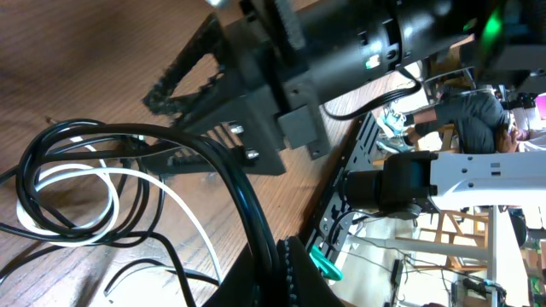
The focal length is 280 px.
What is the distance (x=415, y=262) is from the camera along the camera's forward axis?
2529mm

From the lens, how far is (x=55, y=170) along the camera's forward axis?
20.9cm

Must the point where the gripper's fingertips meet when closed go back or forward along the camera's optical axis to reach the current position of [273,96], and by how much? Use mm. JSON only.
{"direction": "forward", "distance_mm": 38}

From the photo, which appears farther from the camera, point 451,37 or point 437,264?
point 437,264

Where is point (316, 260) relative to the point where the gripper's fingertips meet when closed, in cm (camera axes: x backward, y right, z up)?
(-30.2, 6.1, -11.9)

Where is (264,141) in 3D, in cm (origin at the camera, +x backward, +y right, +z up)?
(-14.5, -0.5, 0.7)

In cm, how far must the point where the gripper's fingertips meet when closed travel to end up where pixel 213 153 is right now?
4.0

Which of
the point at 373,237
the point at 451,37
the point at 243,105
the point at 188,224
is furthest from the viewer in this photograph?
the point at 373,237

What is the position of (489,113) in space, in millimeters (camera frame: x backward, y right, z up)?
(-1591, 1244, 234)

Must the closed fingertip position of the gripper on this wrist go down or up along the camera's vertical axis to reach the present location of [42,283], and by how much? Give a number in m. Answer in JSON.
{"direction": "down", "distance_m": 0.066}

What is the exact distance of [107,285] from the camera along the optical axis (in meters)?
0.239

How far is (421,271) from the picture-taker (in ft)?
8.334

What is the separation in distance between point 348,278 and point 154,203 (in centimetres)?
204.8

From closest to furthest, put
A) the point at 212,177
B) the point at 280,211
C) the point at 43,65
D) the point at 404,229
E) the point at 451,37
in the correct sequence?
the point at 451,37, the point at 43,65, the point at 212,177, the point at 280,211, the point at 404,229

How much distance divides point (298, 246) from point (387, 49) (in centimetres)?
12.3

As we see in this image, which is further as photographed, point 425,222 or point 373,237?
point 425,222

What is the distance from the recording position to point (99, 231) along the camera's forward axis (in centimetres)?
22.1

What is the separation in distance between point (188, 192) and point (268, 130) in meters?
0.194

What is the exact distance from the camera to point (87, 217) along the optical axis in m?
0.235

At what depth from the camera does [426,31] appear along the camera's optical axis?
0.151 m

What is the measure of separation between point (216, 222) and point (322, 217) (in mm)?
169

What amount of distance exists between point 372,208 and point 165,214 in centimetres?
30.1

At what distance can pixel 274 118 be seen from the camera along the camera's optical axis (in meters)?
0.139

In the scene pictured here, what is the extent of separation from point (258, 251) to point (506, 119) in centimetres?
204.2

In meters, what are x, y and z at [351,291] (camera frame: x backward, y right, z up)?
(-2.021, 0.558, -1.007)

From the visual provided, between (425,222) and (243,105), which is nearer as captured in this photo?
(243,105)

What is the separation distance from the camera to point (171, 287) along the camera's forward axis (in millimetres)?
277
